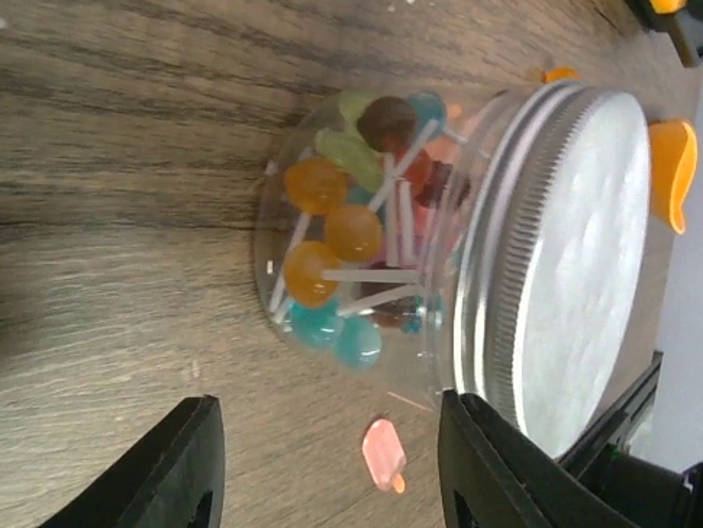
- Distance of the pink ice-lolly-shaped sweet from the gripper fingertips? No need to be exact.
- About 128 mm.
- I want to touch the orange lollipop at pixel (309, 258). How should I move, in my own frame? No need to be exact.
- Looks like 5 mm left, 10 mm up and 41 mm forward.
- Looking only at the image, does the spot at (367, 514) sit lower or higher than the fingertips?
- The spot at (367, 514) is lower in the image.
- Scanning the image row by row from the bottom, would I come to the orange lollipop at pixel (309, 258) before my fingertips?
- No.
